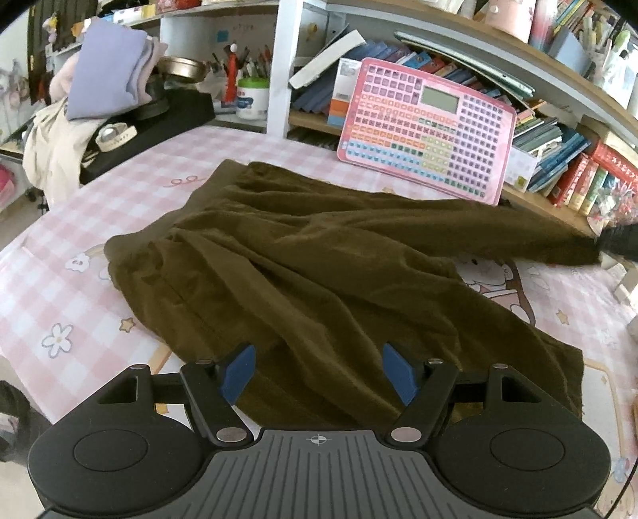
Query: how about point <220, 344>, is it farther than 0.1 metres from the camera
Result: yes
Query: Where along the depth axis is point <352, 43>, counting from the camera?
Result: about 0.413 metres
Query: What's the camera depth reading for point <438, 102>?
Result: about 0.441 metres
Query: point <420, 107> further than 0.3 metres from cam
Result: yes
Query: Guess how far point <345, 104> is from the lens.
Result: about 0.498 metres
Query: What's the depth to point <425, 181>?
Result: about 0.486 metres
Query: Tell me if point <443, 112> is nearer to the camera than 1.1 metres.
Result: yes
